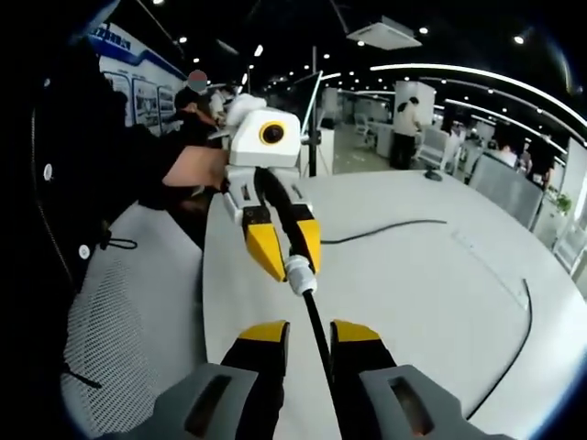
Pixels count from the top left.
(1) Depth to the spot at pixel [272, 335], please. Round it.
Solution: 8 cm, roughly.
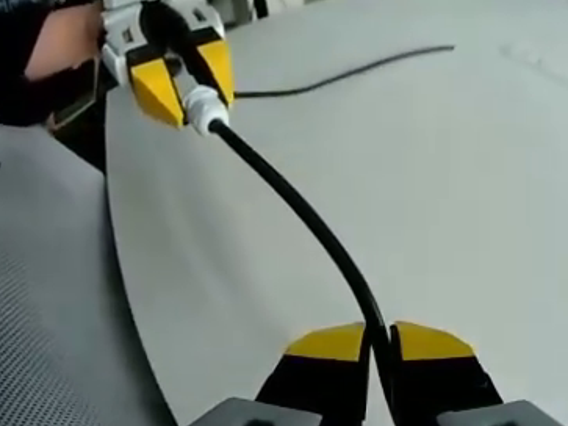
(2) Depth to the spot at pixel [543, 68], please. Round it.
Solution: 33 cm, roughly.
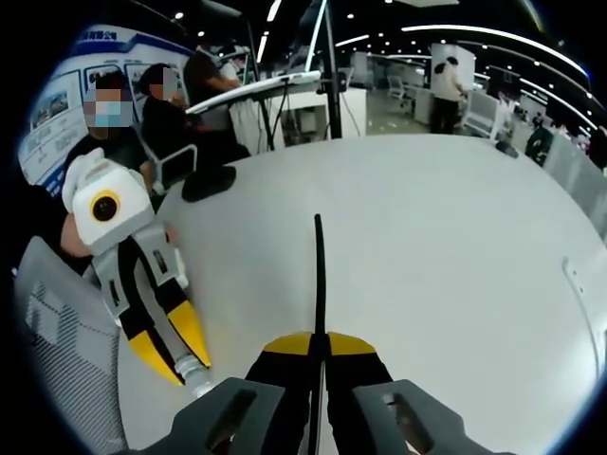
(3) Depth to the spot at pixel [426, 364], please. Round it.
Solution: 10 cm, roughly.
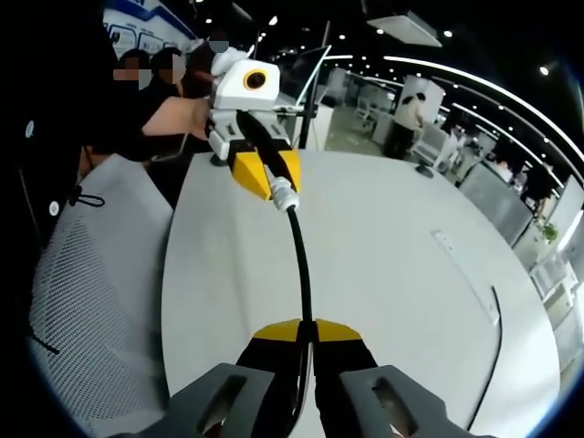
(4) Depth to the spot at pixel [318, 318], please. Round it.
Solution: 23 cm, roughly.
